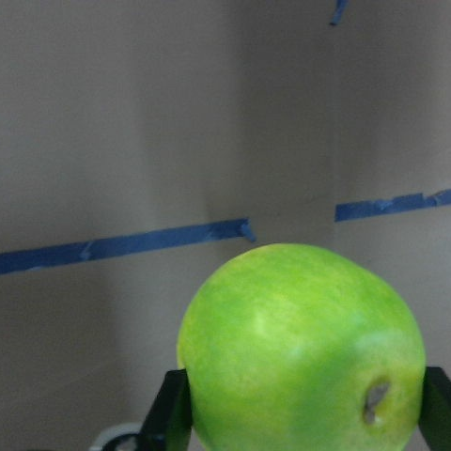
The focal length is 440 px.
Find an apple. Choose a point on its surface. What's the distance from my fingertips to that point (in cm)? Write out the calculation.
Where the fingertips would meet: pixel (302, 383), depth ~ 16.0 cm
Apple: pixel (298, 349), depth ~ 13.1 cm
Ahead = object depth - fingertip depth = 13.1 - 16.0 = -2.9 cm
Right of the fingertips ~ -0.3 cm
Down from the fingertips ~ -2.1 cm
Total distance = sqrt(ahead**2 + right**2 + down**2) = sqrt((-2.9)**2 + (-0.3)**2 + (-2.1)**2) = 3.6 cm
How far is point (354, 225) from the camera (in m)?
0.254
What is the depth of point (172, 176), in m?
0.215
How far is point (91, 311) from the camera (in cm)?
21.8
